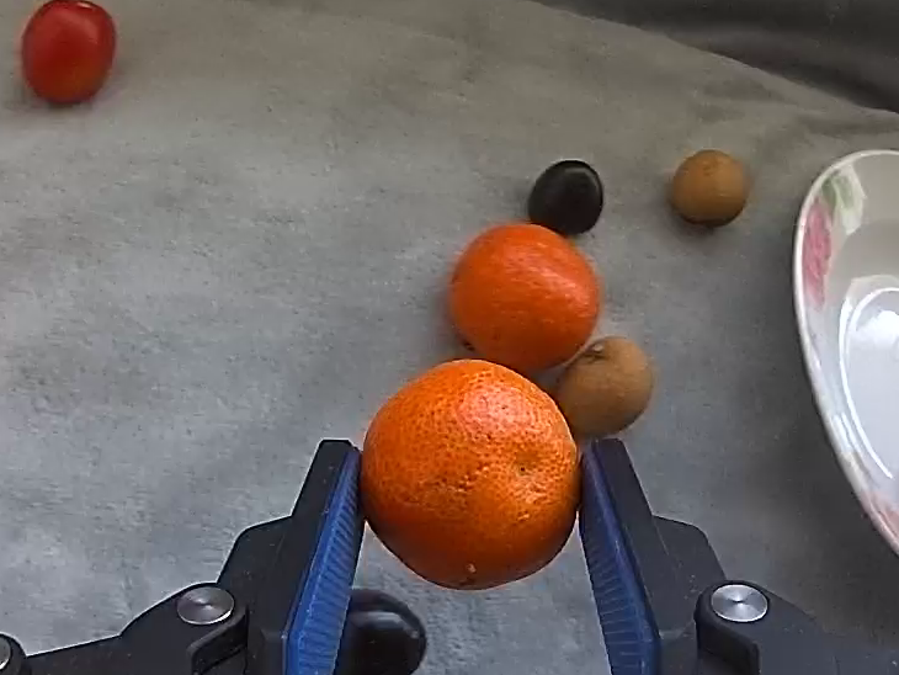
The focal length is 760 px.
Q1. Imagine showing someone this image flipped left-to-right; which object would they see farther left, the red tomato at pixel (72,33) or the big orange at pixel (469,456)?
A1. The big orange

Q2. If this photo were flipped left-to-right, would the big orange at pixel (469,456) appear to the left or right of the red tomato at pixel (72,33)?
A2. Left

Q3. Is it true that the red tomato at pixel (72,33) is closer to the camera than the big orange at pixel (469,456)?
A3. No

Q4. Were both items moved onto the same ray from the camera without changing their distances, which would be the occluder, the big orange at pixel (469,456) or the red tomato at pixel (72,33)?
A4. The big orange

